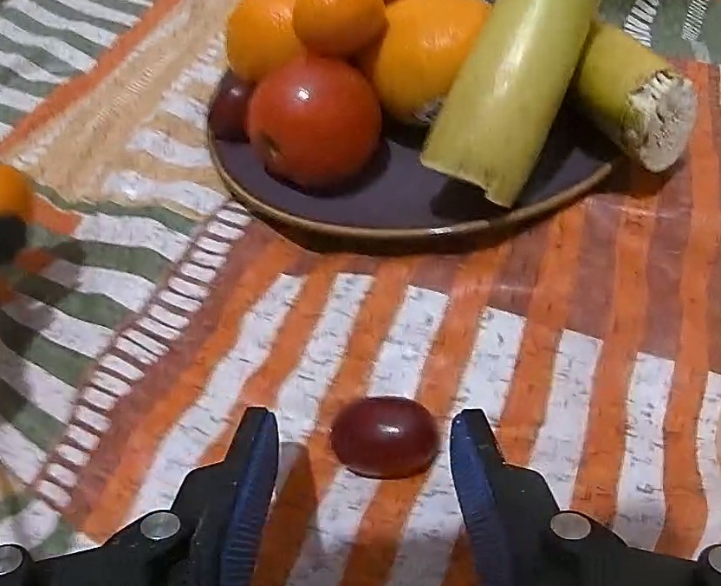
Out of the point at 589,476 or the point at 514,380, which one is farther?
the point at 514,380

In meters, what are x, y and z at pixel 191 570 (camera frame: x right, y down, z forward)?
(-0.025, 0.041, 0.070)

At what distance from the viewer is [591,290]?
0.152m

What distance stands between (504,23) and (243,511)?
157 millimetres

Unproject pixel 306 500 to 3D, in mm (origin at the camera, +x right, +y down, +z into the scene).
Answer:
(-14, 54, 133)

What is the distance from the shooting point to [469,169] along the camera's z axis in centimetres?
15.0

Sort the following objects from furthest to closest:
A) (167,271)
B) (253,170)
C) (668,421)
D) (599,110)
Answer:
(253,170) > (167,271) > (599,110) > (668,421)

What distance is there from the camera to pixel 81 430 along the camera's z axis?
0.152m

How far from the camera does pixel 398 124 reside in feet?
0.703

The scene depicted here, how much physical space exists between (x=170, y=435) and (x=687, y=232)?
6.88 inches

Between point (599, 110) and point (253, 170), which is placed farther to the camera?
point (253, 170)

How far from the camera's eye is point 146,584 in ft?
0.210

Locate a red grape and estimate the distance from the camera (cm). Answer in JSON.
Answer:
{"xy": [385, 437], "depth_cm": 12.7}

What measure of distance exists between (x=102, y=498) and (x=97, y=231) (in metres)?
0.123

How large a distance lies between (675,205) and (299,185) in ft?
0.445

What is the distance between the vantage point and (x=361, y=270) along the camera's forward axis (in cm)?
17.2

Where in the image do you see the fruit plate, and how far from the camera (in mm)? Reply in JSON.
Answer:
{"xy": [402, 211], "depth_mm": 180}

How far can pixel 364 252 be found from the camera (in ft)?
0.593

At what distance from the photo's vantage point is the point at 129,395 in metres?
0.157
